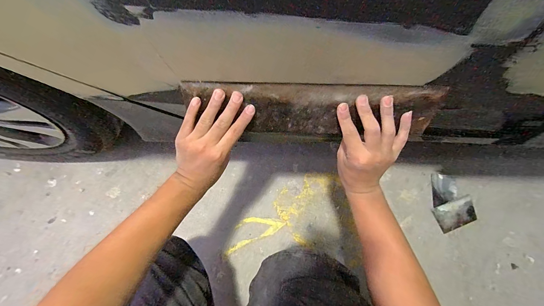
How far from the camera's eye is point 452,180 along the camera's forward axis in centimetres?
76.1

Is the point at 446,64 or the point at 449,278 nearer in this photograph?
the point at 446,64

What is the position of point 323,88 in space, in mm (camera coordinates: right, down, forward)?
(72, -89, 344)

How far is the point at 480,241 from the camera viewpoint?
0.709 metres

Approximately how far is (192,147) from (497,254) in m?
0.875

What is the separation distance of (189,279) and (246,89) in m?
0.355

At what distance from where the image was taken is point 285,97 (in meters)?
0.357

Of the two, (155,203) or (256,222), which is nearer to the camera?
(155,203)

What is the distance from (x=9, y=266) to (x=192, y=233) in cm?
50.3

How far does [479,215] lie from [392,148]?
1.896 ft

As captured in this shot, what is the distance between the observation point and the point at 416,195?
74.9 centimetres

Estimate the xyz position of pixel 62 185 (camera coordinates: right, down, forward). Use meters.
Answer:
(-0.627, 0.098, 0.747)

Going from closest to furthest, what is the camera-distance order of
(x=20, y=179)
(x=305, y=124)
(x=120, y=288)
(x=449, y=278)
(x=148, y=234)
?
(x=120, y=288)
(x=148, y=234)
(x=305, y=124)
(x=449, y=278)
(x=20, y=179)

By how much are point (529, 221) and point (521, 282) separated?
0.204 metres

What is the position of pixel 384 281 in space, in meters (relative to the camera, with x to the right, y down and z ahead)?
(0.155, 0.176, 0.341)

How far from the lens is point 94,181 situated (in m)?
0.752

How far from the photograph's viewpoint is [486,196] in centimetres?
76.5

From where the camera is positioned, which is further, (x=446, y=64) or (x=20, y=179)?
(x=20, y=179)

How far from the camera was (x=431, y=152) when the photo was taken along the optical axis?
2.459 ft

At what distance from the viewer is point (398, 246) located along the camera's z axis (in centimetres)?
35.5

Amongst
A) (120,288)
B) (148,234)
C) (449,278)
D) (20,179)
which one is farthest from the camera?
(20,179)

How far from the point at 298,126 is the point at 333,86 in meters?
0.083

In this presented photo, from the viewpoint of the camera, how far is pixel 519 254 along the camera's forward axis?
0.699 metres
